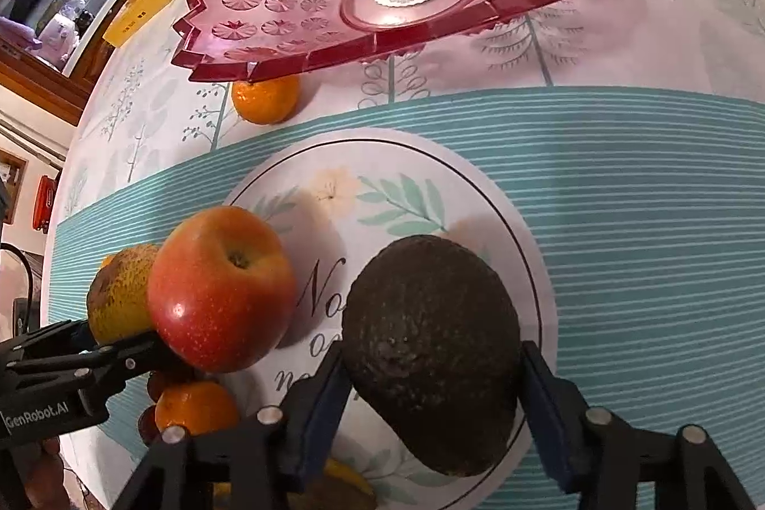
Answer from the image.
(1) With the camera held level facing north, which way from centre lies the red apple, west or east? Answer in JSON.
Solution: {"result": "west"}
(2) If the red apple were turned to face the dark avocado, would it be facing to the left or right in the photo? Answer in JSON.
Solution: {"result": "right"}
